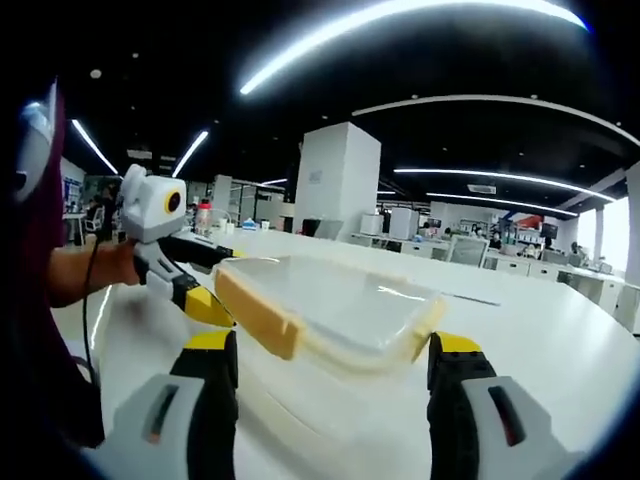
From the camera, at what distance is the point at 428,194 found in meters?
5.418

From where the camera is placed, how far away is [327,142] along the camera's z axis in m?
3.360

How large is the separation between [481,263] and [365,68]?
2.621 metres

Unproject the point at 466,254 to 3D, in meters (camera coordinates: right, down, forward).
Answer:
(1.402, 0.114, 1.893)

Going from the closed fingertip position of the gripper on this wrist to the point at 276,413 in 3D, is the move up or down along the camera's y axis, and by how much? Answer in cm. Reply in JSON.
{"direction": "down", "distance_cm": 6.7}

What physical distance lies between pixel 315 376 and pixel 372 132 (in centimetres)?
414.6

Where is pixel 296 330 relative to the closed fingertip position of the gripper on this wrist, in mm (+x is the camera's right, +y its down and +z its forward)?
(-29, -12, -29)

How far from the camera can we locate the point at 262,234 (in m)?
1.372

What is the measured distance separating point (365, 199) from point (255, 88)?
259.7cm

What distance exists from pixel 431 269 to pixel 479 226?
599.1cm

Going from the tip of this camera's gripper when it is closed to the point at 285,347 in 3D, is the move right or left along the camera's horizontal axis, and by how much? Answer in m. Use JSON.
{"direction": "left", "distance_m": 0.036}

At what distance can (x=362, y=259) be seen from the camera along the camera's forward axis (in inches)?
33.02

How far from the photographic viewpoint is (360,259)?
0.835 meters

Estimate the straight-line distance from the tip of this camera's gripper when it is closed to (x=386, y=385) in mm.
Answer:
85

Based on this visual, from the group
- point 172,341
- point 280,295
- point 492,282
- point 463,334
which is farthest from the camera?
point 492,282

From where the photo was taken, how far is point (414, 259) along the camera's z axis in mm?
961

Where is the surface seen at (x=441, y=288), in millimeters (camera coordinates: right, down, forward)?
(283, 117, 490)

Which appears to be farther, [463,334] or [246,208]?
[246,208]

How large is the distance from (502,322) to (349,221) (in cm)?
312.9

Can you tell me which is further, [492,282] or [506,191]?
[506,191]

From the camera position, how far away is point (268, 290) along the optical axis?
135 millimetres

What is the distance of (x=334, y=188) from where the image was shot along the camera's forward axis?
3259mm

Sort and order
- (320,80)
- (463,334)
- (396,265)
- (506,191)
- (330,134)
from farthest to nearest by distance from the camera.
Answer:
1. (506,191)
2. (330,134)
3. (320,80)
4. (396,265)
5. (463,334)

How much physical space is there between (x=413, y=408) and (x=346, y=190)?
128.74 inches

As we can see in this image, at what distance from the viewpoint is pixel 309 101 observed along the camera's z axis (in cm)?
276.0

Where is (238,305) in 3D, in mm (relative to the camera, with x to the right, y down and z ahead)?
(-66, 44, 135)
